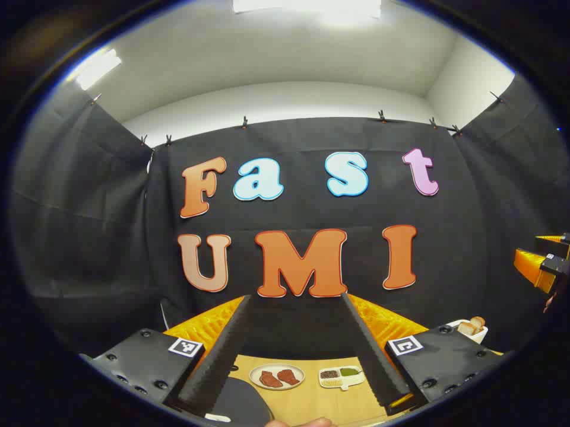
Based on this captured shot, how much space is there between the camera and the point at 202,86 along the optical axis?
1.361 metres

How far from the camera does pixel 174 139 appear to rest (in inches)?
45.18

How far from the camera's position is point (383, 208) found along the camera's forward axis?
0.724 metres

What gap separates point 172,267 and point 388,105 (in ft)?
8.334

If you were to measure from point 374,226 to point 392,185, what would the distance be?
23.9cm

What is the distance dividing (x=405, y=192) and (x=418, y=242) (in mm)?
260

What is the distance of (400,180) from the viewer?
0.747 metres

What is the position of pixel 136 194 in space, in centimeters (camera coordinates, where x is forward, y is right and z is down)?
(89.3, -90.7, -13.1)

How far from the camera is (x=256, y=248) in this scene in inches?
30.74

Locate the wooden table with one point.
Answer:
(321, 404)

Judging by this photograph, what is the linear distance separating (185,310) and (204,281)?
324 mm

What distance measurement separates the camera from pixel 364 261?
68.6 centimetres

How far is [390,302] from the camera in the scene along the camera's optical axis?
0.632 m

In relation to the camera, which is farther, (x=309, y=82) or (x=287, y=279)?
(x=309, y=82)

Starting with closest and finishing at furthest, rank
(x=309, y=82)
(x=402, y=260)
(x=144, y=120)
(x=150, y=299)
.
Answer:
(x=402, y=260)
(x=150, y=299)
(x=144, y=120)
(x=309, y=82)

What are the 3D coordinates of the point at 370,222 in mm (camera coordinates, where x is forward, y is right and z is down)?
(719, 347, 42)

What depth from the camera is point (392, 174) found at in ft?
2.500

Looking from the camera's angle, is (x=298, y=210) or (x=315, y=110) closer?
(x=298, y=210)
